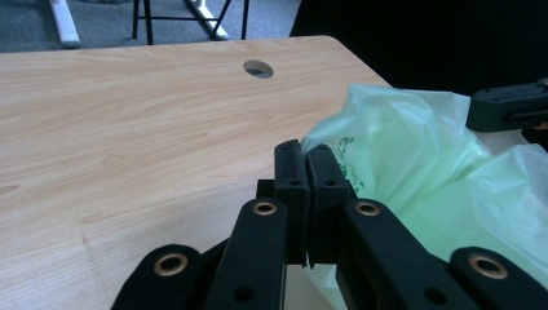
Prompt: Estimate depth: the point at 52,204. A rough figure will do. Reply in plain English.
Response: The camera is separated from the point at 52,204 by 9 inches.

Prompt: please estimate depth for the point at 92,287
A rough figure will do. Reply in plain English.
Response: Measured from the camera, the point at 92,287 is 8 inches away.

Prompt: Quick one: depth of the point at 486,13? A rough figure will do. Reply in plain English.
Response: From the look of it, the point at 486,13 is 39 inches from the camera.

Prompt: Between the point at 450,153 and the point at 269,296, which is nearer the lens? Reply in plain English.
Response: Comparing the point at 269,296 and the point at 450,153, the smaller distance from the camera belongs to the point at 269,296.

